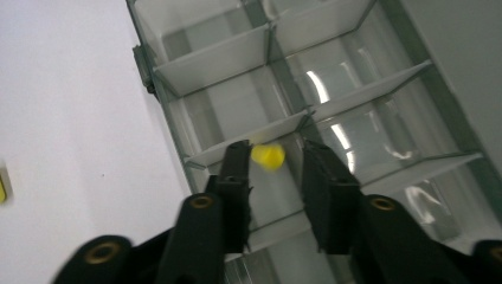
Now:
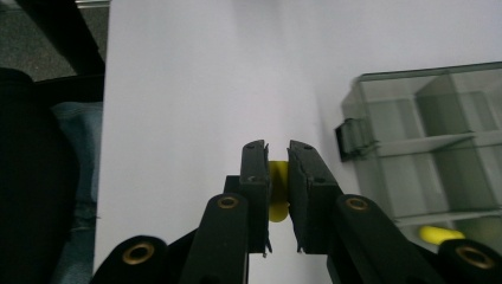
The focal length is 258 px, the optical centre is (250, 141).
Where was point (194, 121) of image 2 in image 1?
out of view
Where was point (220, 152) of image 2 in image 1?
[33, 131]
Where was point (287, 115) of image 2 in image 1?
[101, 67]
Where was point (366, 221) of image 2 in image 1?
on the gripper
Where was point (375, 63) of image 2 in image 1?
out of view
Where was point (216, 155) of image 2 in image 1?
[28, 136]
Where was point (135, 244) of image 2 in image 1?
on the gripper
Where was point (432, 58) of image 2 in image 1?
out of view
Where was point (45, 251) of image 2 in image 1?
out of view
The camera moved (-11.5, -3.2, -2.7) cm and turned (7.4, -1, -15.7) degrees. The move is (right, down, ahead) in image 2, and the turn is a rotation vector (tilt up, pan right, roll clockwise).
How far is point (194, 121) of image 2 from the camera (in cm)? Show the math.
In image 1: out of view, so can't triangulate
Depth by eye ~ 21.1 cm
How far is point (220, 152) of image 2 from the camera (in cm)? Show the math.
In image 1: (33, 131)
Lens distortion: small
Corrected for the turn = (33, 131) rotated by (-7.4, 1, 15.7) degrees = (49, 107)
Parallax in x = 49 - 220 = -171 px
Pixels from centre = 49 - 250 = -201 px
Depth = (focal length * move right - pixels from centre * move ahead) / parallax = (258 * (-11.5) - (-201) * (-2.7)) / (-171) = (-2967 - 542.7) / (-171) = -3509.7 / (-171) = 20.5 cm
